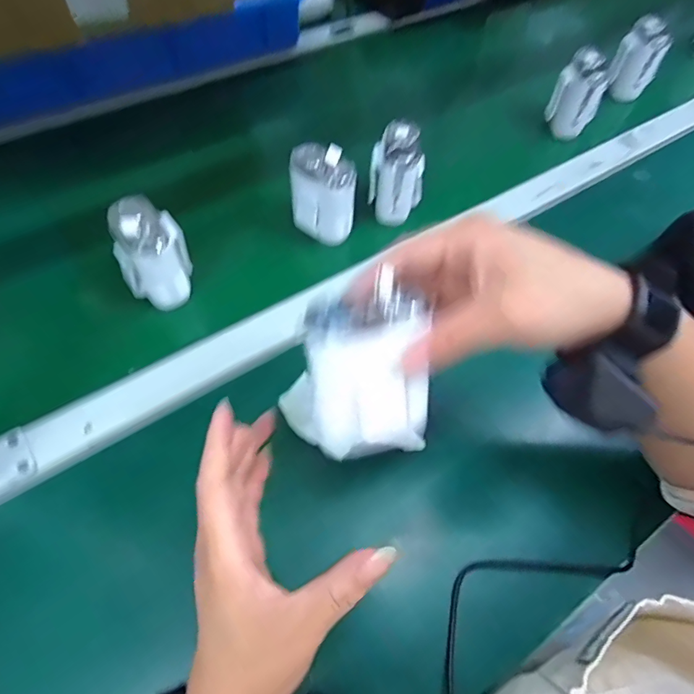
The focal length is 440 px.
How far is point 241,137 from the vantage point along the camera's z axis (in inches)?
31.51

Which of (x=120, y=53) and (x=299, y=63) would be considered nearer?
(x=120, y=53)

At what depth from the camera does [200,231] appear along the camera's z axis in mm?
525

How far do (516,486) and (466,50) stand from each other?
0.837m

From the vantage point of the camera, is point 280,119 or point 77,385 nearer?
point 77,385

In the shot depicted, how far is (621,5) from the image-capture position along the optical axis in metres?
1.017

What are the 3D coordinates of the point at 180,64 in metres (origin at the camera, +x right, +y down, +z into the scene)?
(-0.241, -0.408, 0.643)

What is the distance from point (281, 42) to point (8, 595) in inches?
28.91

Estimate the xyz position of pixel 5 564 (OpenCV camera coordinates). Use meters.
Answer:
(-0.241, 0.153, 0.314)

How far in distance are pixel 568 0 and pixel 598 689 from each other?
1200mm

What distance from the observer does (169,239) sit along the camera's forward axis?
1.270 feet

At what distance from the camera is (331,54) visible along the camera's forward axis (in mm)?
773

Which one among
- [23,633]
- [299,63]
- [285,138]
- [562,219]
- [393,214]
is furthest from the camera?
[285,138]

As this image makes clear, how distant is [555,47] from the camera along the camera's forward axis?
3.358ft

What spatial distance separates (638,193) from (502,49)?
0.540m

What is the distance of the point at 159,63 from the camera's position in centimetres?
62.9

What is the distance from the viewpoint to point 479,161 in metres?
0.748

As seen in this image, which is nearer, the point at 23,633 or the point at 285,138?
the point at 23,633

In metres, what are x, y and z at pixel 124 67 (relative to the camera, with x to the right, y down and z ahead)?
(-0.308, -0.386, 0.614)

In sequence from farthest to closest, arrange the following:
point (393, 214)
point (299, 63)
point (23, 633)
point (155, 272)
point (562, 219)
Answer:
point (299, 63), point (562, 219), point (393, 214), point (155, 272), point (23, 633)

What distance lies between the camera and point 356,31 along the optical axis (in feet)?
2.362

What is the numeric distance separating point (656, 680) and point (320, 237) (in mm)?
422
